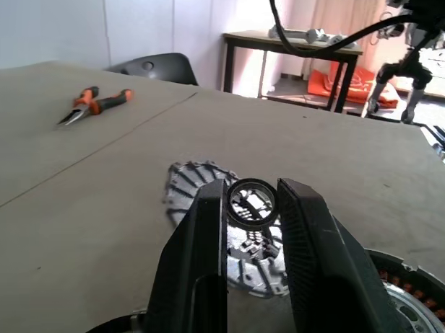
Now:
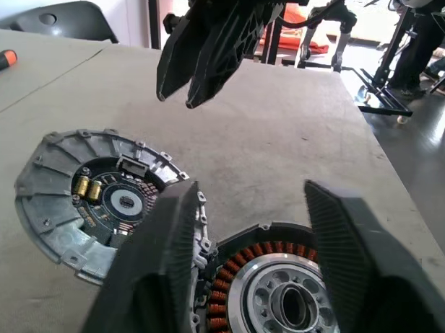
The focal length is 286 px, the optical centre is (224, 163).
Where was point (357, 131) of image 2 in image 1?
[443, 184]
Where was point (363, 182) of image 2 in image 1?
out of view
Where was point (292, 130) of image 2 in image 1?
[373, 176]
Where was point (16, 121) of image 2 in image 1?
[133, 144]
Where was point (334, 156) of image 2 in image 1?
[419, 205]
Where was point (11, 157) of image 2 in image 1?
[132, 172]
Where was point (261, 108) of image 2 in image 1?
[342, 153]
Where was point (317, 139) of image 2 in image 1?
[400, 187]
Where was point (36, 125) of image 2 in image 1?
[148, 149]
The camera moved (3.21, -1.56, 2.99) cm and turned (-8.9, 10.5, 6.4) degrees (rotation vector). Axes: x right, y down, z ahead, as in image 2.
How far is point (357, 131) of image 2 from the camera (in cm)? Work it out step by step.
Same point in image 1: (443, 184)
Lens distortion: too large to triangulate
Depth by eye ≈ 32.9 cm
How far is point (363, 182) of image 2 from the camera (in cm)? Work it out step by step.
Same point in image 1: out of view, so can't triangulate
Depth by eye ≈ 25.4 cm
